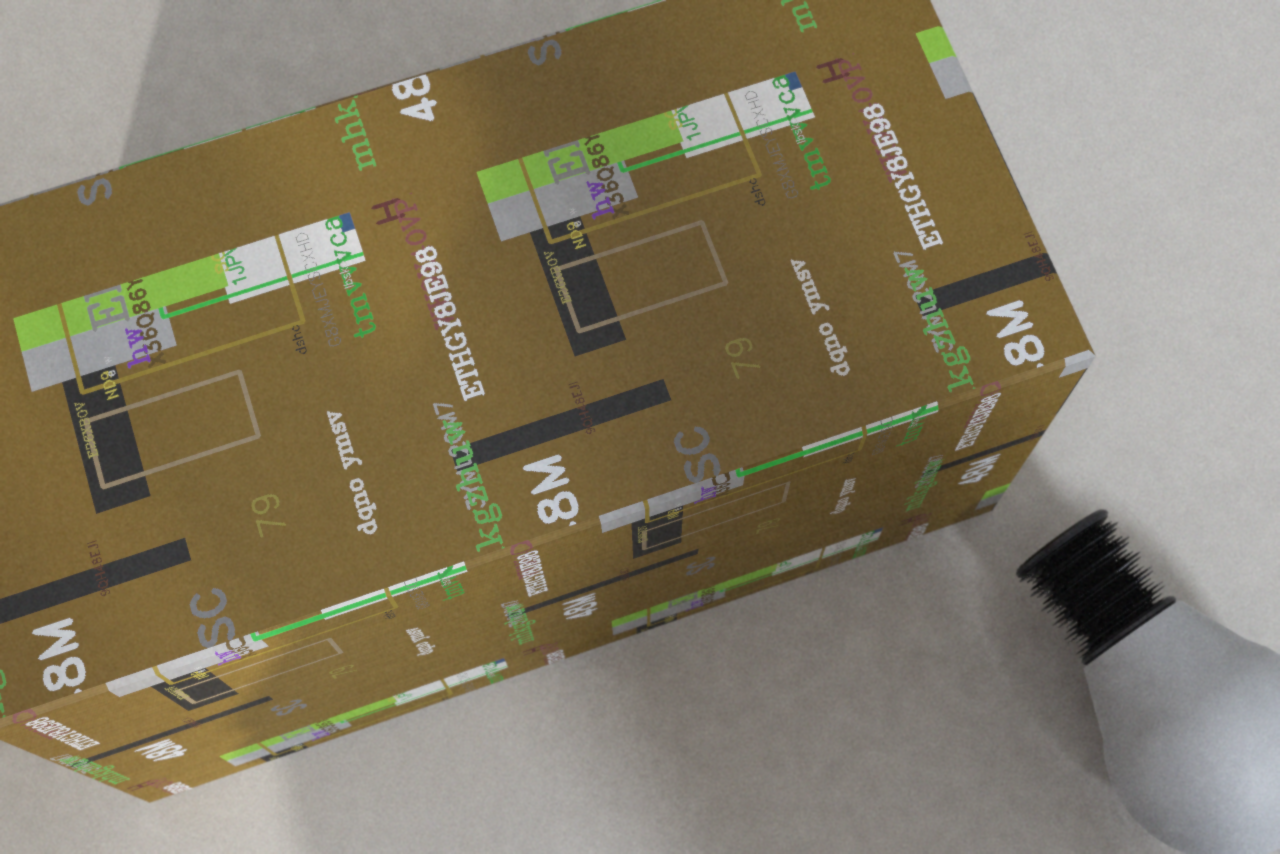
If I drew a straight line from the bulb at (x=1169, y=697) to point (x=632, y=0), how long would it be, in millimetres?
About 150 mm

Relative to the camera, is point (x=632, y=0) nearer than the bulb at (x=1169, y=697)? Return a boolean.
False

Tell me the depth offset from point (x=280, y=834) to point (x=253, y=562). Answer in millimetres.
About -58 mm

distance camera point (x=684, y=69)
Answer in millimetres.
About 222 mm

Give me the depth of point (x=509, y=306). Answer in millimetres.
About 212 mm

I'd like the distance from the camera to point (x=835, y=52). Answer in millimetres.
About 223 mm

